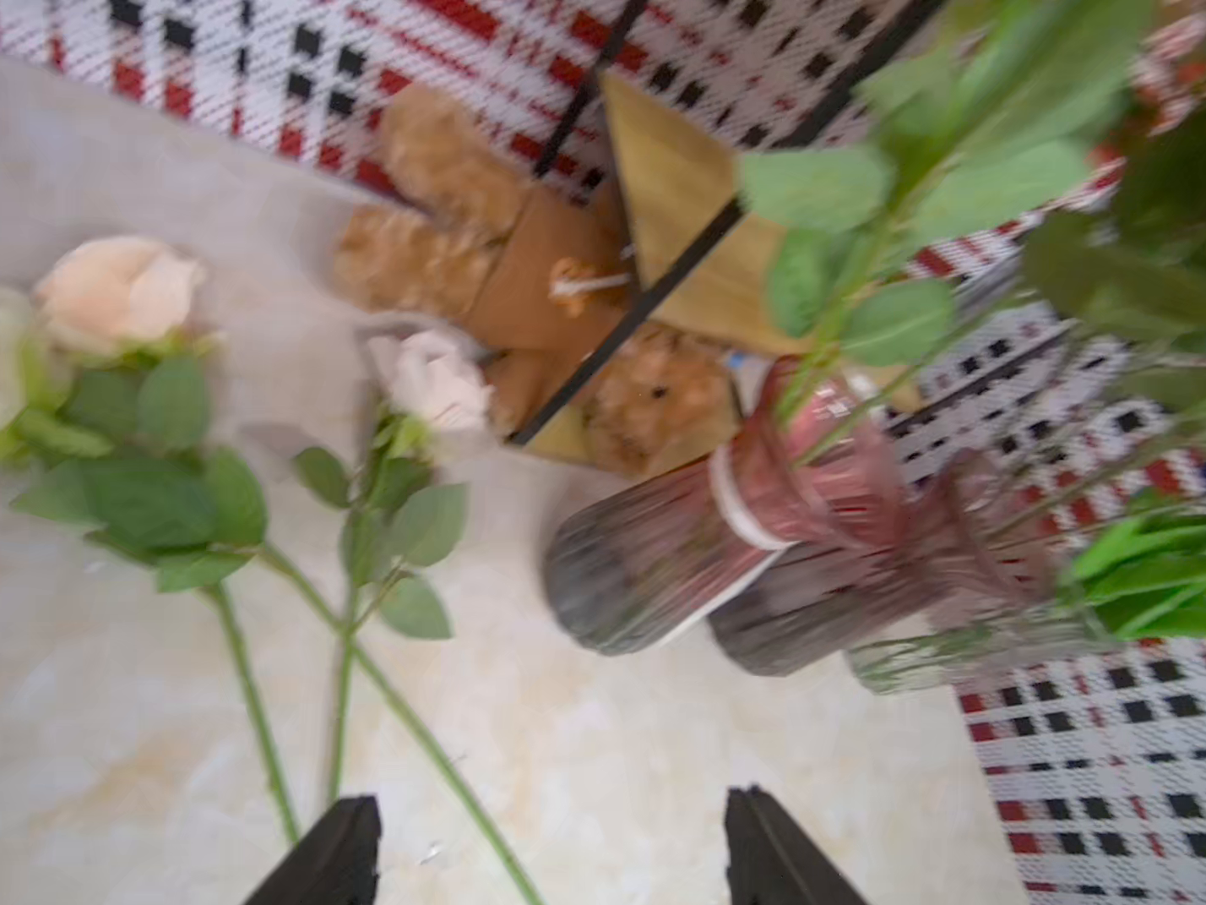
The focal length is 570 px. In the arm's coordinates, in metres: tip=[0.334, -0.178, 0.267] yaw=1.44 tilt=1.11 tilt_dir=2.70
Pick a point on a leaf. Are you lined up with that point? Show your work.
Leaf: at (426, 530)
Spot straight below the gripper: (285, 857)
Gap right in the image ≈ 0.041 m
Gap up in the image ≈ 0.168 m
Image right, in the arm's axes = (cos(yaw), sin(yaw)) = (cos(1.44), sin(1.44)) = (0.130, 0.991)
Image up, in the arm's axes = (-sin(yaw), cos(yaw)) = (-0.991, 0.130)
Move = gap right × image right + gap up × image up = 0.041 × (0.130, 0.991) + 0.168 × (-0.991, 0.130) = (-0.161, 0.062) m
New position = tip + move = (0.334, -0.178) + (-0.161, 0.062) = (0.173, -0.116) m
Distance to move = √((-0.161)² + 0.062²) = 0.173 m
Lined up (within 0.02 m)? 0.173 ≥ 0.02, so no
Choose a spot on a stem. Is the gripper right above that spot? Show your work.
Stem: at (274, 558)
Spot straight below the gripper: (285, 857)
Gap right in the image ≈ -0.038 m
Gap up in the image ≈ 0.139 m
Image right, in the arm's axes = (cos(yaw), sin(yaw)) = (cos(1.44), sin(1.44)) = (0.130, 0.991)
Image up, in the arm's axes = (-sin(yaw), cos(yaw)) = (-0.991, 0.130)
Move = gap right × image right + gap up × image up = -0.038 × (0.130, 0.991) + 0.139 × (-0.991, 0.130) = (-0.143, -0.020) m
New position = tip + move = (0.334, -0.178) + (-0.143, -0.020) = (0.191, -0.198) m
Distance to move = √((-0.143)² + (-0.020)²) = 0.144 m
Lined up (within 0.02 m)? 0.144 ≥ 0.02, so no
